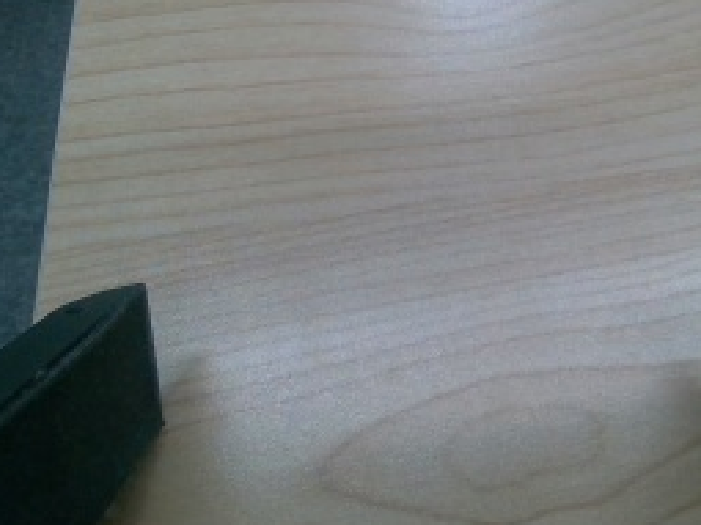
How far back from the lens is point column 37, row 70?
Roughly 1.070 metres.
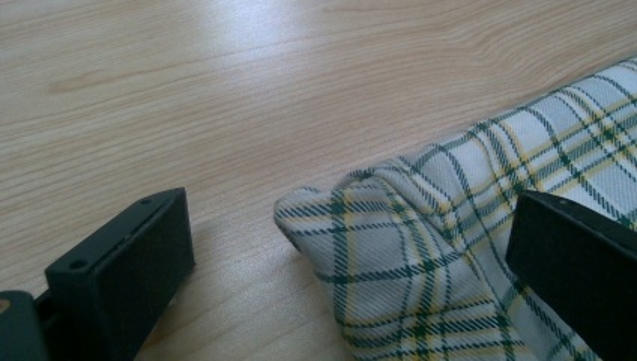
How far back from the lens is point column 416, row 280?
Roughly 0.073 metres.
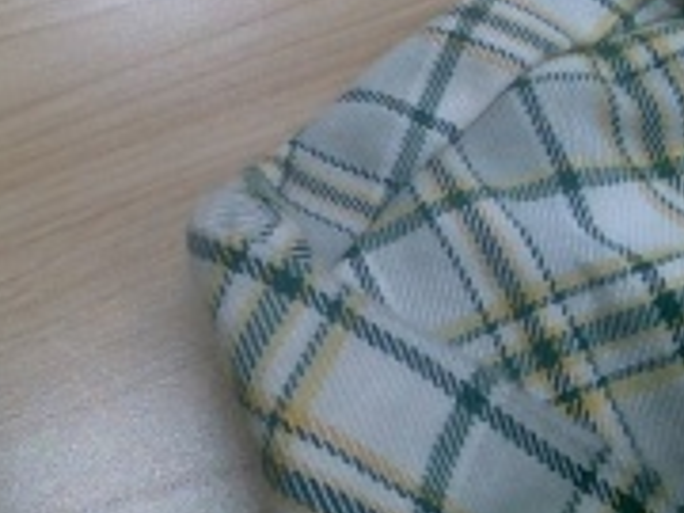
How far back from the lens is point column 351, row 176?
Roughly 0.110 metres.
